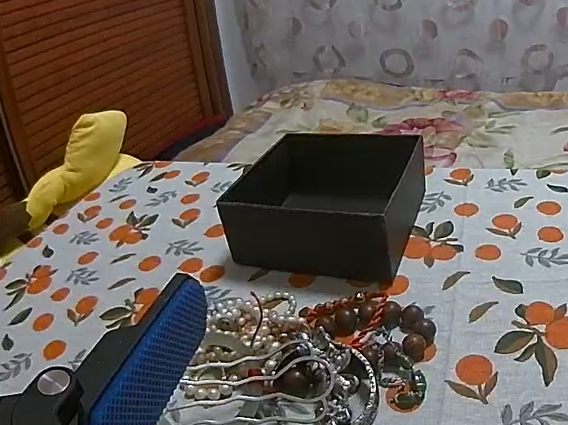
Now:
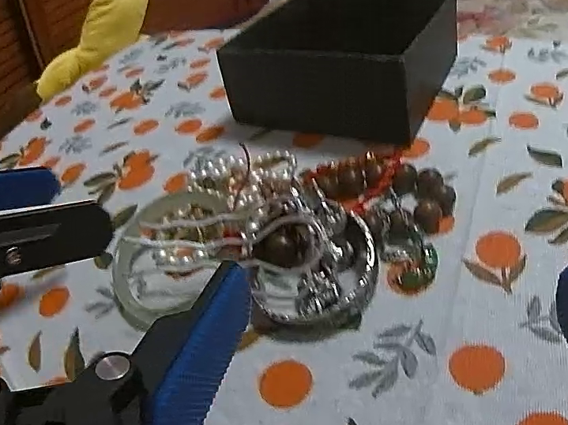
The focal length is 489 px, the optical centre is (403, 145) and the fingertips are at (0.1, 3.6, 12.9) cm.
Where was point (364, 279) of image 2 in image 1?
[369, 403]
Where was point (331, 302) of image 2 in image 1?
[344, 423]
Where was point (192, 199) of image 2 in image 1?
[212, 340]
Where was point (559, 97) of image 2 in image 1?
[518, 226]
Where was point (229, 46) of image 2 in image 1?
[227, 197]
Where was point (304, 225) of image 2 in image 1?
[315, 363]
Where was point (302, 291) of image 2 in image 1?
[319, 415]
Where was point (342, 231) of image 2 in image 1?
[347, 366]
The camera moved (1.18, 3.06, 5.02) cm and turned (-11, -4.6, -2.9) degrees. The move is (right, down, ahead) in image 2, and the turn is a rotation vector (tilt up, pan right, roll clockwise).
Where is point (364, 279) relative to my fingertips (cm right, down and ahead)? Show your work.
Same point in image 1: (369, 403)
Lens distortion: too large to triangulate
Estimated depth ≈ 19.2 cm
Right of the camera ≈ -1.6 cm
Down from the camera ≈ 5.4 cm
From the fingertips = (right, down, depth) - fingertips = (-1.6, 5.4, 19.2) - (0.1, 3.6, 12.9) = (-1.7, 1.8, 6.3) cm
Would the fingertips close on that exact spot? no
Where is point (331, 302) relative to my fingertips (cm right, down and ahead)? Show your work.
Same point in image 1: (344, 423)
Lens distortion: too large to triangulate
Estimated depth ≈ 19.0 cm
Right of the camera ≈ -2.9 cm
Down from the camera ≈ 6.4 cm
From the fingertips = (right, down, depth) - fingertips = (-2.9, 6.4, 19.0) - (0.1, 3.6, 12.9) = (-3.0, 2.8, 6.1) cm
Would the fingertips close on that exact spot? no
